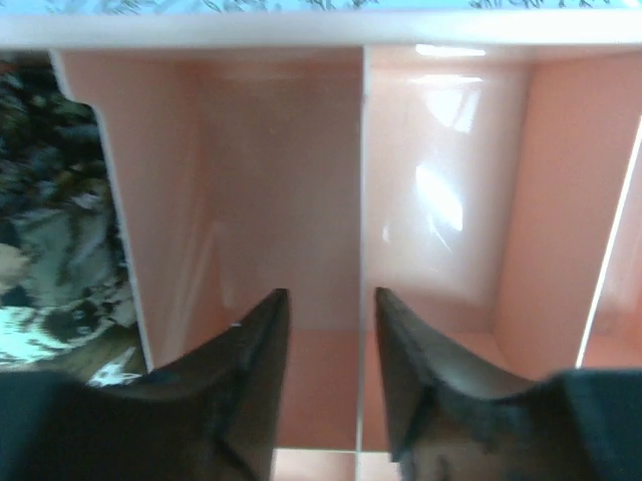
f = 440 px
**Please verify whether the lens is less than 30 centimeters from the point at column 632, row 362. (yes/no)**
yes

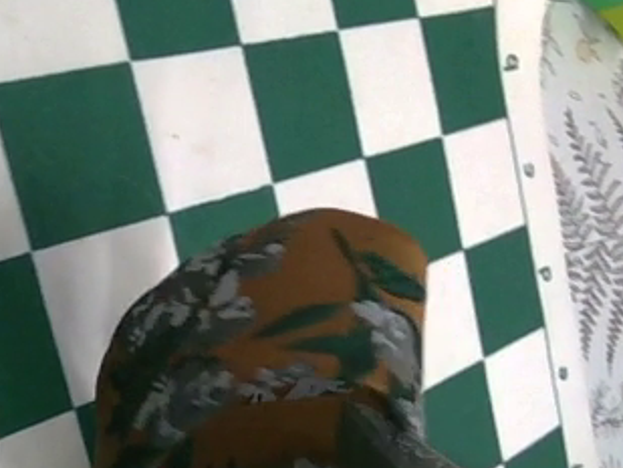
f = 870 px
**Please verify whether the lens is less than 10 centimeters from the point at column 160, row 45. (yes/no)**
no

